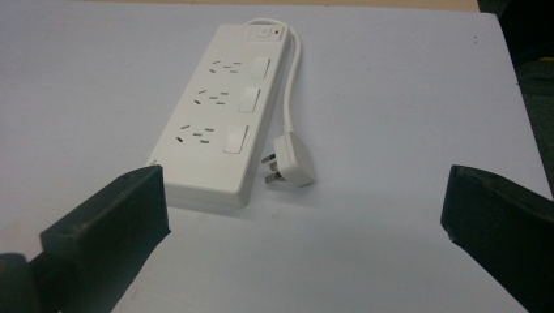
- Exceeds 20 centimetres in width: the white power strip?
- Nope
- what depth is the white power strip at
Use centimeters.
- 25.5 centimetres
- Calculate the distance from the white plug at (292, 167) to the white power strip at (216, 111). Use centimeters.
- 9.6 centimetres
